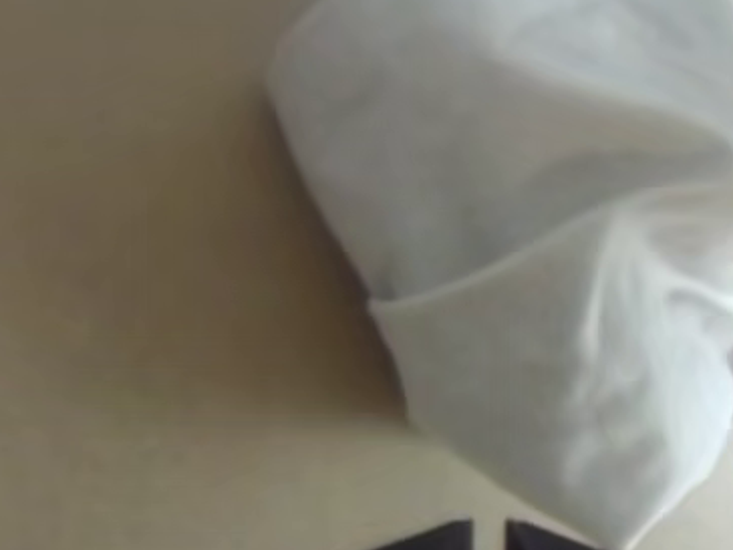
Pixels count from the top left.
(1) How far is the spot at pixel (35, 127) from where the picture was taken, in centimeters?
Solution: Estimated at 20.2 centimeters.
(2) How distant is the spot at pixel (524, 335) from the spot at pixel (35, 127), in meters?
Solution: Estimated: 0.162 meters.
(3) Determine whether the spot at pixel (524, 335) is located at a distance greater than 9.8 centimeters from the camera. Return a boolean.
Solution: true
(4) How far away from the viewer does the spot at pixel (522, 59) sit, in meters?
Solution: It's 0.166 meters away.
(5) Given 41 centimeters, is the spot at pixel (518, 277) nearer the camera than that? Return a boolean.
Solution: true
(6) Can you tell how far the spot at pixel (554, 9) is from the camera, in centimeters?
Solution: The depth is 18.1 centimeters.
